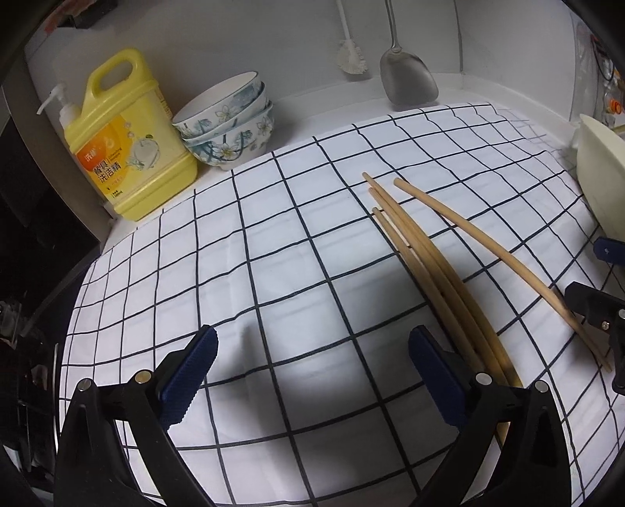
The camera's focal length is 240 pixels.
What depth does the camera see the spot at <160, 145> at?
219 millimeters
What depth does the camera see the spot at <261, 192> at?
211 millimeters
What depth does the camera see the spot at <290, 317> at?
136 millimeters
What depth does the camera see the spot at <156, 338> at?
148 millimeters
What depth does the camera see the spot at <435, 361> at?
80 millimeters
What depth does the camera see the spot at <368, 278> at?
140 millimeters
